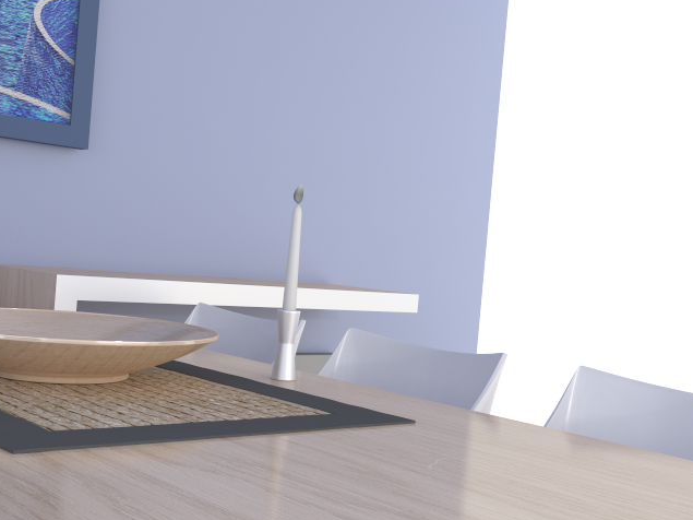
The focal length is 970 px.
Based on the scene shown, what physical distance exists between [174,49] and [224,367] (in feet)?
5.20

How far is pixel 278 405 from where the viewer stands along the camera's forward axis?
4.60 ft

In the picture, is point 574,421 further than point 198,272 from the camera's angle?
No

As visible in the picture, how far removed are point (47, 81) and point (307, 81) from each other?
1.02 metres

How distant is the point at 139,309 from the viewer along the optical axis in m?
3.06

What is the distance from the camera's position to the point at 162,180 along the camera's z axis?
122 inches

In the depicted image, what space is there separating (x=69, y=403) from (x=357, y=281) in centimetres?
246

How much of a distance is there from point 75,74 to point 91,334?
4.33 ft

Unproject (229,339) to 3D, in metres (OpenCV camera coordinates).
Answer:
(-0.30, 0.20, 2.48)

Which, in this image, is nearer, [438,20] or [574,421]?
[574,421]

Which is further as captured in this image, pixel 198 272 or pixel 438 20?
pixel 438 20

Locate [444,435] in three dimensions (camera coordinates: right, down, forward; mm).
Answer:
(131, 234, 1287)

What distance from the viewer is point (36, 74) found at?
272 cm

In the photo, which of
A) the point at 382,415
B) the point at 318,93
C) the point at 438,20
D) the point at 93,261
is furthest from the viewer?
the point at 438,20

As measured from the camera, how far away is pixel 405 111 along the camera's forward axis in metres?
3.81

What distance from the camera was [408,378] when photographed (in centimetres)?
202

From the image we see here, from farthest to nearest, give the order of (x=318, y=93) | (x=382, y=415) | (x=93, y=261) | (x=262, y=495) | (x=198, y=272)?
1. (x=318, y=93)
2. (x=198, y=272)
3. (x=93, y=261)
4. (x=382, y=415)
5. (x=262, y=495)

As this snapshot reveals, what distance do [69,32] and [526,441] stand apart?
202 centimetres

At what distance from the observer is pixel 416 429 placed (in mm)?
1310

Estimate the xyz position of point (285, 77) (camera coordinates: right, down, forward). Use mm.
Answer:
(-214, -638, 3399)

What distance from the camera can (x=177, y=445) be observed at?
108 centimetres

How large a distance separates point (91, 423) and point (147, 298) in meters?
1.42

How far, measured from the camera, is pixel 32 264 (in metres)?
2.82
